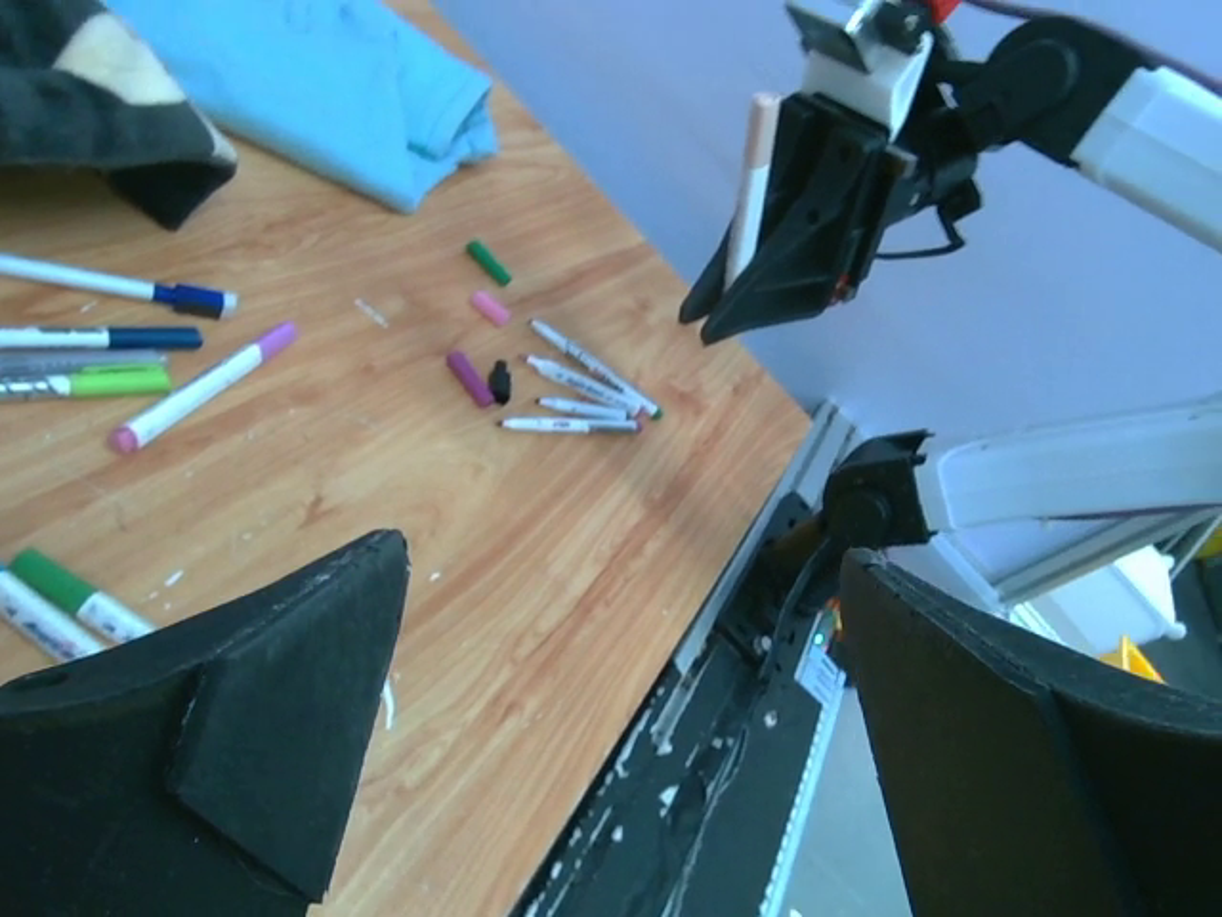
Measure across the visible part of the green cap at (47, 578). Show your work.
True size ≈ 3.0 cm
Opposite edges: (16, 558), (83, 601)
Size in the image = √((83 - 16)² + (601 - 558)²) = 80 px
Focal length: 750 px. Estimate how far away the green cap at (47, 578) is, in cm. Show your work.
Depth = focal length · true size / size in the image = 750 · 3.0 / 80 = 28.1 cm
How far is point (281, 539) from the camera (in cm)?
36.4
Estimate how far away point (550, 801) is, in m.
0.377
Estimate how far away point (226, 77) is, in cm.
47.5
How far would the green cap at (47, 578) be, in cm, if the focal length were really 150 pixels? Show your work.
Depth = focal length · true size / size in the image = 150 · 3.0 / 80 = 5.6 cm
